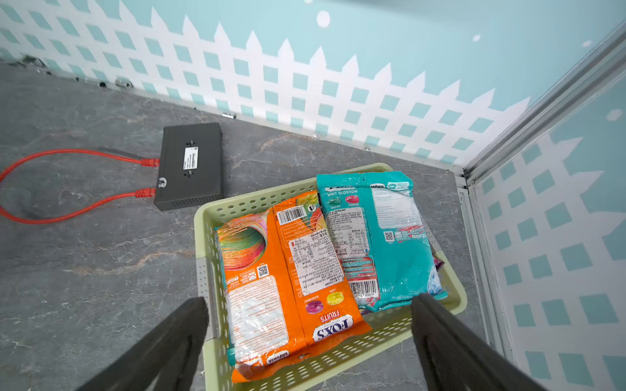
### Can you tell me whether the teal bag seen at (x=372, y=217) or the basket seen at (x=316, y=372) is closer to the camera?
basket

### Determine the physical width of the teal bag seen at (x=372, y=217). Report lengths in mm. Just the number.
114

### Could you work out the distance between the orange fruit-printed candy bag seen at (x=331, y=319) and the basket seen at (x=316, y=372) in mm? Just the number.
49

